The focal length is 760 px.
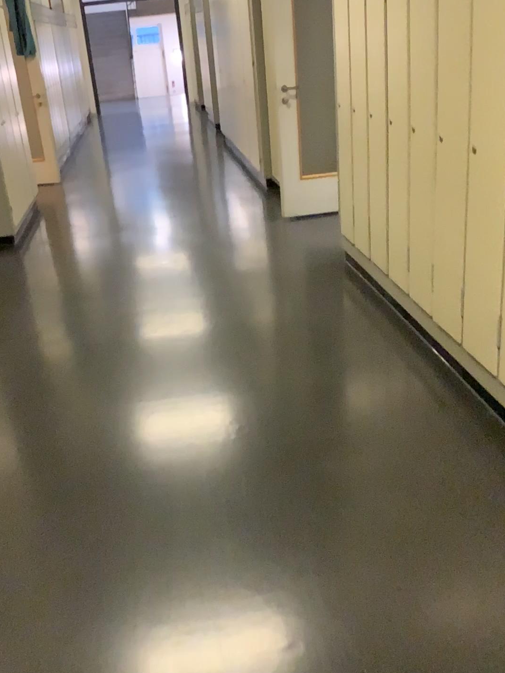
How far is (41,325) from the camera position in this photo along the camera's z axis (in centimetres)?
425

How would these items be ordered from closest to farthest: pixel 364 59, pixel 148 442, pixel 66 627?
pixel 66 627 < pixel 148 442 < pixel 364 59

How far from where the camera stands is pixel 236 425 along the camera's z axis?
3.01 m

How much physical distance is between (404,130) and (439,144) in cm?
45

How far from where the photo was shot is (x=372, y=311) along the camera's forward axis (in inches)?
160

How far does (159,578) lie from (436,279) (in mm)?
1797

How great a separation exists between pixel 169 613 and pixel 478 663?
80 cm

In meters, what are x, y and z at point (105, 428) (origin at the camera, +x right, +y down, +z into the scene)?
(-0.60, 0.38, 3.06)

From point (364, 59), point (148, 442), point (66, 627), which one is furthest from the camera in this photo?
point (364, 59)

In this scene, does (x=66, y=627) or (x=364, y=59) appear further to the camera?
(x=364, y=59)

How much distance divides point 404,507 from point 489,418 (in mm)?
666

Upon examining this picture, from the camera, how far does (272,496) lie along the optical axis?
2.55 meters

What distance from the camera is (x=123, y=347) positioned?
3.85 meters

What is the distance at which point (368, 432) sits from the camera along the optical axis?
2.88m

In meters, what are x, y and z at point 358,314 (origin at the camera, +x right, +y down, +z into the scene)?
(0.55, -0.11, 4.02)

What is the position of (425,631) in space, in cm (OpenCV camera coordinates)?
(44, 75, 193)

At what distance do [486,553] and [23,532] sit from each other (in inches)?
57.1

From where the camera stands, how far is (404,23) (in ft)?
10.6

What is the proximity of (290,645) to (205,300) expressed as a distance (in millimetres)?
2700

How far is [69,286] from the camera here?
4.88 metres

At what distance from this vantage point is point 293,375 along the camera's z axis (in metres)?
3.39
